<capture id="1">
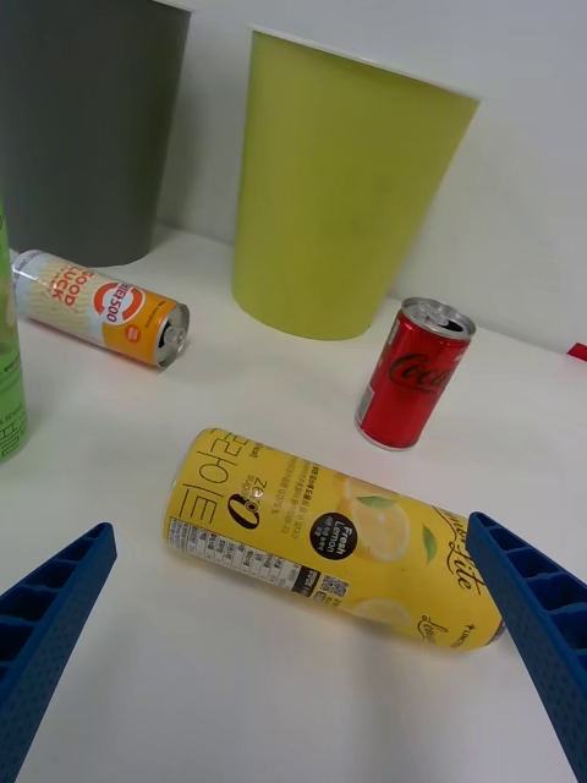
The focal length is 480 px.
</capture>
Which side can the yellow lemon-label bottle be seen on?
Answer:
right
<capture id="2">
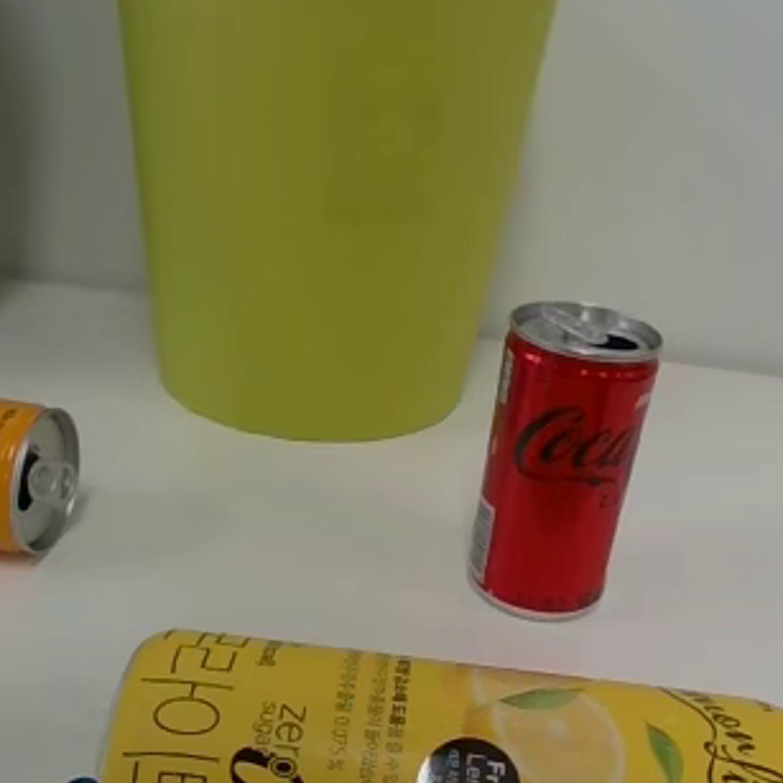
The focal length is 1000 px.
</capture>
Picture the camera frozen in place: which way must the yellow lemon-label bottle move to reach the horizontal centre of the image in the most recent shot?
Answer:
right
